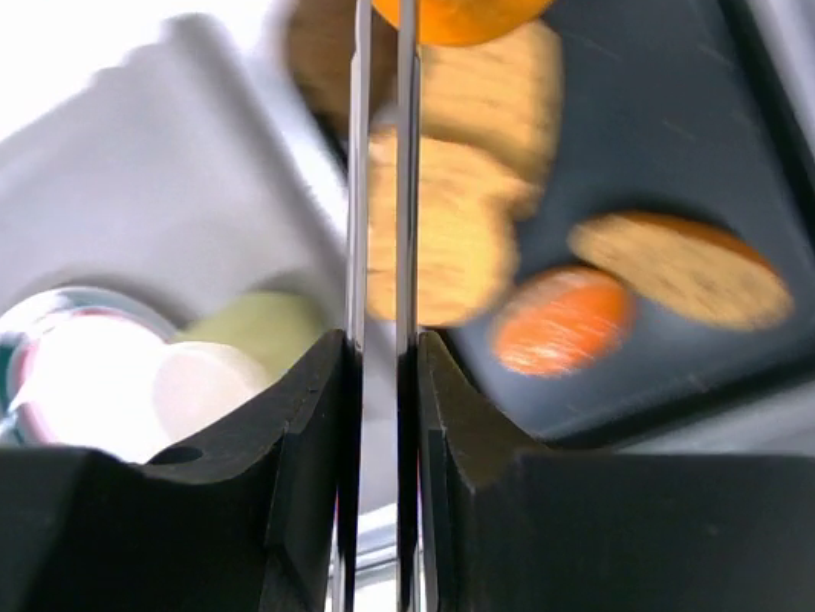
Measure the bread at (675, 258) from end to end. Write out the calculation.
Real size ≈ 12.8 cm
Endpoints: (600, 217), (785, 318)
Size in pixels = √((785 - 600)² + (318 - 217)²) = 211 px
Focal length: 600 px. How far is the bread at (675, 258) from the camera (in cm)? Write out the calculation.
Depth = focal length × real size / size in pixels = 600 × 12.8 / 211 = 36.4 cm
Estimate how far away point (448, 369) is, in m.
0.11
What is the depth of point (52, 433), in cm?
48.9
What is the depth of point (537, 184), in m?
0.36
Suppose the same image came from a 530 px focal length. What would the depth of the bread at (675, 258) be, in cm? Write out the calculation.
Depth = focal length × real size / size in pixels = 530 × 12.8 / 211 = 32.2 cm
